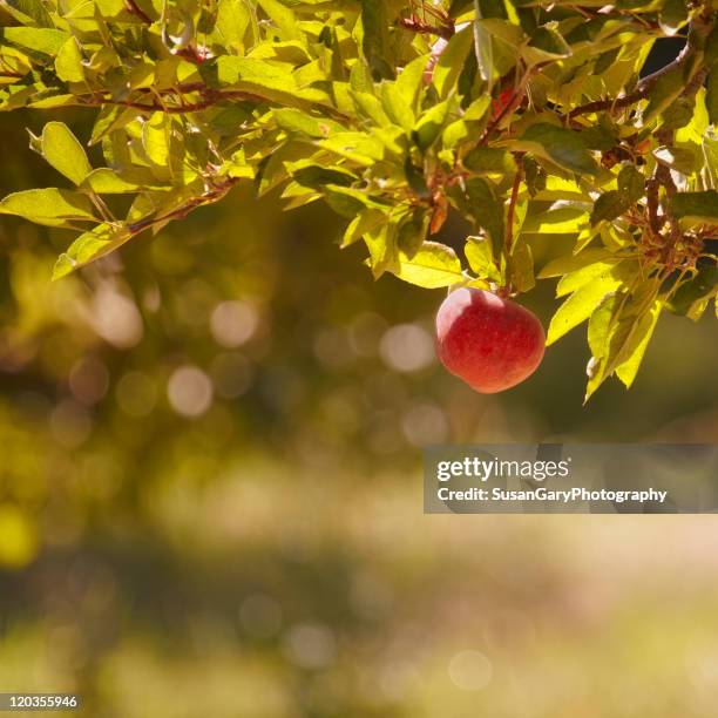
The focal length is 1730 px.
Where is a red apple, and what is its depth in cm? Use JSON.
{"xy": [488, 339], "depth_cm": 122.0}
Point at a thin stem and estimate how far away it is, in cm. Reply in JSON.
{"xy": [513, 209], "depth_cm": 108.6}
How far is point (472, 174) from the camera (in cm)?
95.7
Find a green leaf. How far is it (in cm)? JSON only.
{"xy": [622, 333], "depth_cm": 108.4}
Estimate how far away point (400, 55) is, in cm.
107.0
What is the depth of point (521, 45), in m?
0.94
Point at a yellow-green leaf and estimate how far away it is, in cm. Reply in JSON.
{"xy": [431, 266], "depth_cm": 118.5}
